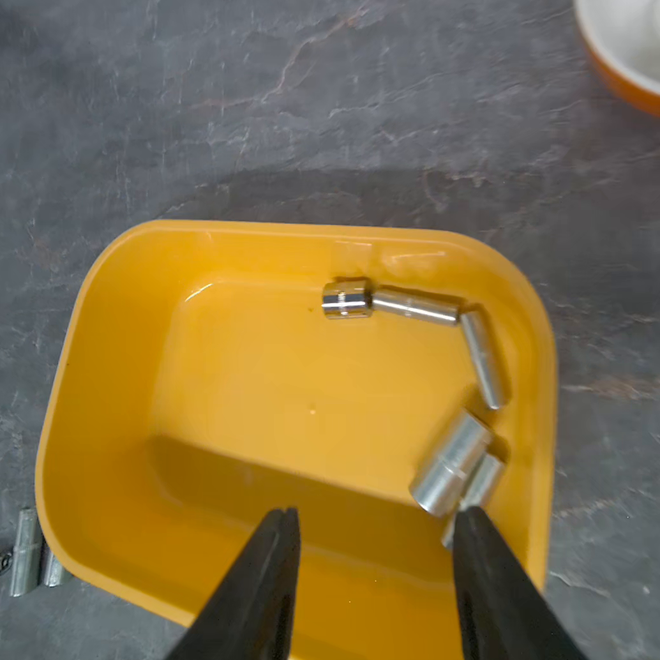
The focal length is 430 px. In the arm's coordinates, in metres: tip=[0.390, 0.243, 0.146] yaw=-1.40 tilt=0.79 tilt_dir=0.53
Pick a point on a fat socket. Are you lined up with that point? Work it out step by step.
Fat socket: at (450, 465)
Where the gripper would land if lowered straight down: (457, 468)
Error right in the picture: about -0.004 m
Error up in the picture: about 0.002 m
Picture right, in the arm's axes = (cos(yaw), sin(yaw)) = (cos(-1.40), sin(-1.40)) = (0.170, -0.985)
Picture up, in the arm's axes = (-sin(yaw), cos(yaw)) = (0.985, 0.170)
Move = error right * picture right + error up * picture up = -0.004 * (0.170, -0.985) + 0.002 * (0.985, 0.170) = (0.001, 0.004) m
Goal = tip + move = (0.390, 0.243) + (0.001, 0.004) = (0.391, 0.247) m
Length of the move = sqrt(0.001^2 + 0.004^2) = 0.004 m
Lined up (within 0.02 m)? 0.004 < 0.02, so yes
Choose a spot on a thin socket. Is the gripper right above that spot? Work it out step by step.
Thin socket: at (489, 478)
Where the gripper would land if lowered straight down: (457, 468)
Error right in the picture: about 0.014 m
Error up in the picture: about -0.003 m
Picture right, in the arm's axes = (cos(yaw), sin(yaw)) = (cos(-1.40), sin(-1.40)) = (0.170, -0.985)
Picture up, in the arm's axes = (-sin(yaw), cos(yaw)) = (0.985, 0.170)
Move = error right * picture right + error up * picture up = 0.014 * (0.170, -0.985) + (-0.003) * (0.985, 0.170) = (-0.001, -0.014) m
Goal = tip + move = (0.390, 0.243) + (-0.001, -0.014) = (0.389, 0.229) m
Length of the move = sqrt((-0.001)^2 + (-0.014)^2) = 0.014 m
Lined up (within 0.02 m)? 0.014 < 0.02, so yes
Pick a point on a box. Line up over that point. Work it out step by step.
Box: at (92, 400)
Where the gripper would land if lowered straight down: (457, 468)
Error right in the picture: about -0.198 m
Error up in the picture: about 0.028 m
Picture right, in the arm's axes = (cos(yaw), sin(yaw)) = (cos(-1.40), sin(-1.40)) = (0.170, -0.985)
Picture up, in the arm's axes = (-sin(yaw), cos(yaw)) = (0.985, 0.170)
Move = error right * picture right + error up * picture up = -0.198 * (0.170, -0.985) + 0.028 * (0.985, 0.170) = (-0.006, 0.200) m
Goal = tip + move = (0.390, 0.243) + (-0.006, 0.200) = (0.384, 0.443) m
Length of the move = sqrt((-0.006)^2 + 0.200^2) = 0.200 m
Lined up to begin with (within 0.02 m)? 0.200 >= 0.02, so no
